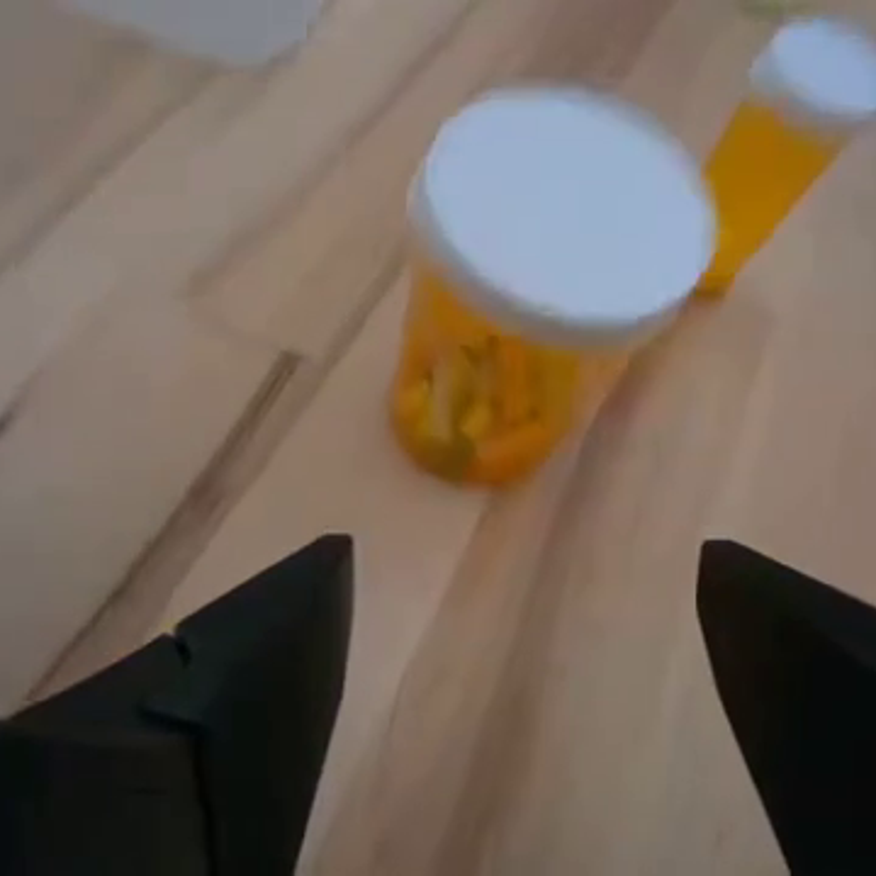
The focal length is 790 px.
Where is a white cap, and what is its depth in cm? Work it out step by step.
Position in the image: (563, 217)
Endpoints: (430, 149), (694, 280)
Apparent span = sqrt((694 - 430)^2 + (280 - 149)^2) = 295 px
True span ≈ 4.6 cm
Distance from the camera = focal length * true span / apparent span = 790 * 4.6 / 295 = 12.3 cm
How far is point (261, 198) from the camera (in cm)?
19.3
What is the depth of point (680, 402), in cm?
19.3
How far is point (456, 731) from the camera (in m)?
0.15
